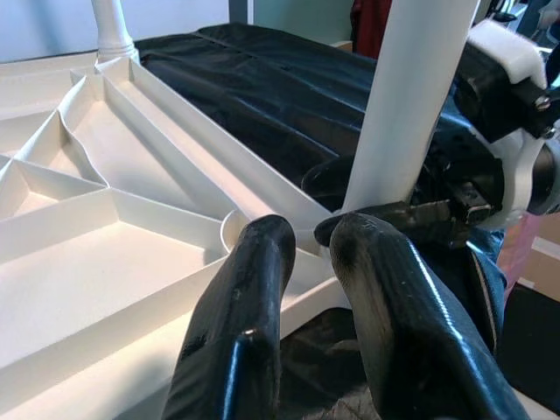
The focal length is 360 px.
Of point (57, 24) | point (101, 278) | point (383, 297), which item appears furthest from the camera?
point (57, 24)

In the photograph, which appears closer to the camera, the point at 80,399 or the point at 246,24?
the point at 80,399

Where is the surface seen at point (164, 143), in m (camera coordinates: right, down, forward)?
(-0.101, -0.056, 0.307)

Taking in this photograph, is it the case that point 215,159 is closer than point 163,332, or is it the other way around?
point 163,332

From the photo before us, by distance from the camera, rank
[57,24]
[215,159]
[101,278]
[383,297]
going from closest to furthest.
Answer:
[383,297]
[101,278]
[215,159]
[57,24]

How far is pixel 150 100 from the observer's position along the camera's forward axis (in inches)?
15.98

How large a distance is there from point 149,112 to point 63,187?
0.171 meters

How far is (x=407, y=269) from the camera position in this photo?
6.7 cm

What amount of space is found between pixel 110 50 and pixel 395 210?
399 mm

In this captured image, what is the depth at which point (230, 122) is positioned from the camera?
401mm

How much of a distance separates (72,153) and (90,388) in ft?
0.691

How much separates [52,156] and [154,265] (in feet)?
0.504

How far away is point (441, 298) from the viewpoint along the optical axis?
0.062m

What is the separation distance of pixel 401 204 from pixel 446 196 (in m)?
0.025

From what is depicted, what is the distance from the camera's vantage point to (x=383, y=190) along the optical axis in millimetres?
193

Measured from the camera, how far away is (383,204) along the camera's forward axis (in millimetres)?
194

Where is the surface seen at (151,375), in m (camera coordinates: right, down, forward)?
(-0.055, 0.071, 0.150)

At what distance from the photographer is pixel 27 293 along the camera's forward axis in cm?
18.5

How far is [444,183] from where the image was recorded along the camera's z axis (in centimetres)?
19.3

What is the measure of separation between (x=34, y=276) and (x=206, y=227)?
9.6 centimetres

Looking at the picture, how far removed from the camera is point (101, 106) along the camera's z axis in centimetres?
39.4

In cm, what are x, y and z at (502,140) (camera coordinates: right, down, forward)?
(11.3, -3.5, 18.1)
